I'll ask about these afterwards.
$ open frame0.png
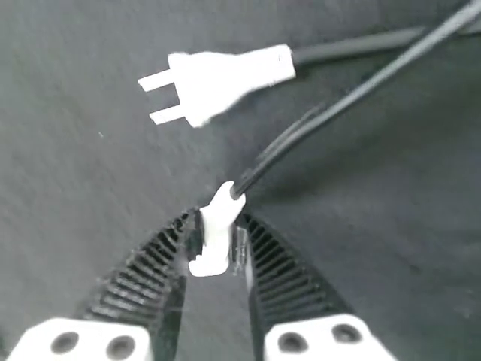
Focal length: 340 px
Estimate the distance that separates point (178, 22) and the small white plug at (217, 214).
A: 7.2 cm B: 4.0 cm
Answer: A
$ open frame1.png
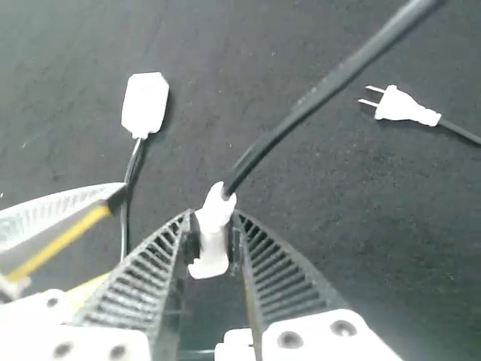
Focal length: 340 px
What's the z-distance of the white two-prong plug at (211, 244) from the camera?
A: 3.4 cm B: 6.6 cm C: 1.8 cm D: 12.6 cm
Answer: D
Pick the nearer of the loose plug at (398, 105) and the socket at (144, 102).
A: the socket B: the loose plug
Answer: B
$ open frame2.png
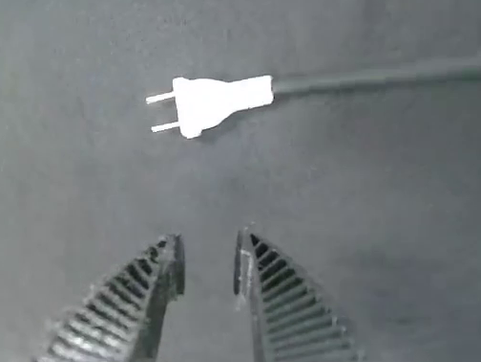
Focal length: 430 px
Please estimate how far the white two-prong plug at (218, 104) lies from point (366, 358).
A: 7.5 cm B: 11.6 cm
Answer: B
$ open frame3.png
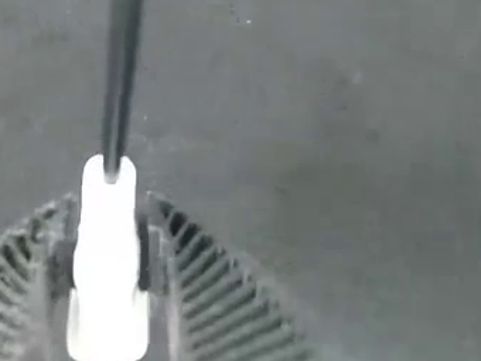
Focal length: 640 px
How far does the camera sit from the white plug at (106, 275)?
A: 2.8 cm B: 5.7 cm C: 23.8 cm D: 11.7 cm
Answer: D
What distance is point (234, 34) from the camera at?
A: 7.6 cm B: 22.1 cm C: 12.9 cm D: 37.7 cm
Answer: B
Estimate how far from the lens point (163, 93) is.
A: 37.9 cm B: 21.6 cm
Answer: B
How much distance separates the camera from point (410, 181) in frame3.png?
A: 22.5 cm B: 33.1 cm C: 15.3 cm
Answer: A
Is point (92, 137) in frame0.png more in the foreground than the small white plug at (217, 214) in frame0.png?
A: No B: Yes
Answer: A
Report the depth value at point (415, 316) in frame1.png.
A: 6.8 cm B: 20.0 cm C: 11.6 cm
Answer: B
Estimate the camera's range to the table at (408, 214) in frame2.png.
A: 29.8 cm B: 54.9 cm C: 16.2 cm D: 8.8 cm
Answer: C
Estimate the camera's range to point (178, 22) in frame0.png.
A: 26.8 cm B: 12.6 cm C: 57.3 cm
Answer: B
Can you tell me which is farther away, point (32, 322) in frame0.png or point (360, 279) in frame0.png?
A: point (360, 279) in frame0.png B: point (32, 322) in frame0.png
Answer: B
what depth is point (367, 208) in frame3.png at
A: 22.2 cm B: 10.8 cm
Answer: A
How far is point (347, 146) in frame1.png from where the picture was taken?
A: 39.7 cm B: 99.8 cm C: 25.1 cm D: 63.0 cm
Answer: C
